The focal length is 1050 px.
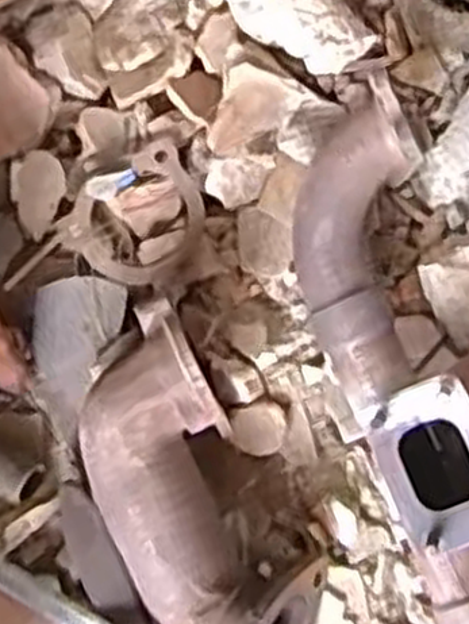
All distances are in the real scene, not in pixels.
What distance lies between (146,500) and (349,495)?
0.132 m

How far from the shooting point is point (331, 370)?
68.1cm

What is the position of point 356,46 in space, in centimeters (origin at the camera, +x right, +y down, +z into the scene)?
(8.0, -17.6, 67.5)

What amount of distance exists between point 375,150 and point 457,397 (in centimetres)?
15.5

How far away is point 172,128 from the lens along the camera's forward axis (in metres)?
0.678

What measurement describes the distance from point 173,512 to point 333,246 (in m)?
0.183

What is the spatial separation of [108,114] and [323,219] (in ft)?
0.544

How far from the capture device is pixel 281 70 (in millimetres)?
681

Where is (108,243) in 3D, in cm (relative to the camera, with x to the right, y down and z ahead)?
(-8.1, -4.5, 68.2)

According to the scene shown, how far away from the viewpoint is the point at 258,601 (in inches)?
24.12

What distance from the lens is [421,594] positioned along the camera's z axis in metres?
0.660

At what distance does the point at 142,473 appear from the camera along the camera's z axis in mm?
624

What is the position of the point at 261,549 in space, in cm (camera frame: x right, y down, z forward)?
(1.8, 14.7, 67.3)

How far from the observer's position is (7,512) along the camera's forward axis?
0.683m

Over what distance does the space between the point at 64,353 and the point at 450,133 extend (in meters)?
0.288

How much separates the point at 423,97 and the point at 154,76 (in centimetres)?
18.1

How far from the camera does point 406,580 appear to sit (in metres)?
0.660

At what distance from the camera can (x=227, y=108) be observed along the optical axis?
66.4 centimetres
